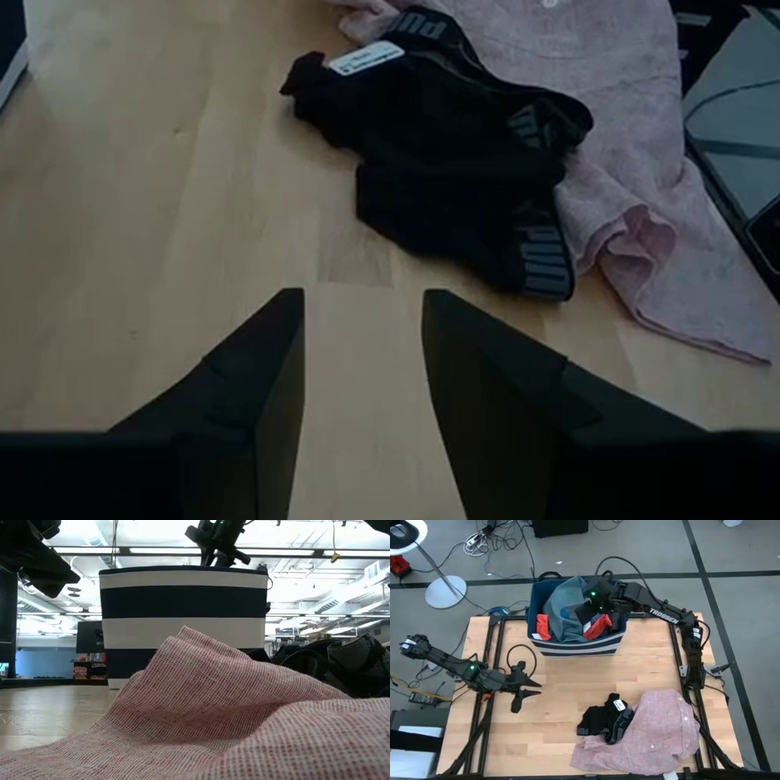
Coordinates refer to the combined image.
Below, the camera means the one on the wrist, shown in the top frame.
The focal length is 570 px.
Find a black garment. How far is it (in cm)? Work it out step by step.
Pixel: (453, 160)
Edge pixels: (310, 55), (558, 220)
Apparent span = sqrt((558 - 310)**2 + (220 - 55)**2) = 298 px
Physical span ~ 19.7 cm
Depth = focal length * physical span / apparent span = 570 * 19.7 / 298 = 37.7 cm
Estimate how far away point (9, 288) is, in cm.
28.7
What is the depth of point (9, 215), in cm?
32.0
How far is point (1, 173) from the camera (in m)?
0.342
